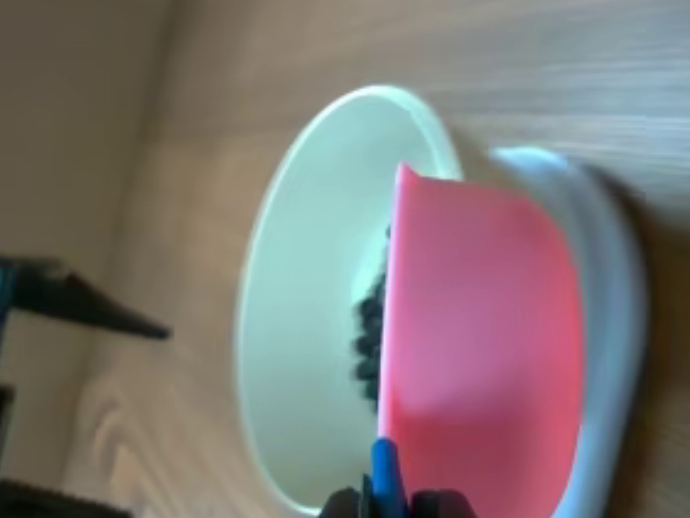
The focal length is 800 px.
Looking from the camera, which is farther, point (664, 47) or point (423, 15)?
point (423, 15)

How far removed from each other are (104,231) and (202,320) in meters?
0.350

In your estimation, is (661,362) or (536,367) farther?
(661,362)

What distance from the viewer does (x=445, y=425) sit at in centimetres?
12.1

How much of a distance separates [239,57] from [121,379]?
38.7cm

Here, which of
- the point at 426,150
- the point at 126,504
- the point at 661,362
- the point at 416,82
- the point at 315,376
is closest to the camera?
the point at 661,362

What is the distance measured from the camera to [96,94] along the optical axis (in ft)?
3.194

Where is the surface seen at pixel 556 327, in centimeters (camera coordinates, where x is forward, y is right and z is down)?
(13.2, 3.6, 1.2)

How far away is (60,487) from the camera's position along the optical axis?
1060mm

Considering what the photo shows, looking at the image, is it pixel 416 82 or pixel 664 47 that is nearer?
pixel 664 47

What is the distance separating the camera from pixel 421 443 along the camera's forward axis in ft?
0.390

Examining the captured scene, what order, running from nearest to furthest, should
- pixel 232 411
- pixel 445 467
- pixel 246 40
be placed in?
pixel 445 467 → pixel 232 411 → pixel 246 40

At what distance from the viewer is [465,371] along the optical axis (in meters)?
0.124

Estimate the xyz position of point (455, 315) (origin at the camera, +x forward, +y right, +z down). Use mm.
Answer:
(126, 18, 9)

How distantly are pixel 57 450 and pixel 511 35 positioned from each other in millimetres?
861

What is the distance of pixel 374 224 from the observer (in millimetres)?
390

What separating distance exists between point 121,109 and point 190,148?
0.663ft

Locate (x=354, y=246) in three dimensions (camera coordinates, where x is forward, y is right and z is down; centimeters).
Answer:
(39.5, 0.6, -0.6)

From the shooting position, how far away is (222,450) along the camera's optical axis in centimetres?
63.7

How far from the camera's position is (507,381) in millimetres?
126

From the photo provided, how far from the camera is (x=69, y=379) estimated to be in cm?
103.5

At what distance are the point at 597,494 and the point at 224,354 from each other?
0.415 m

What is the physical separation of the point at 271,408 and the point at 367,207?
4.10 inches
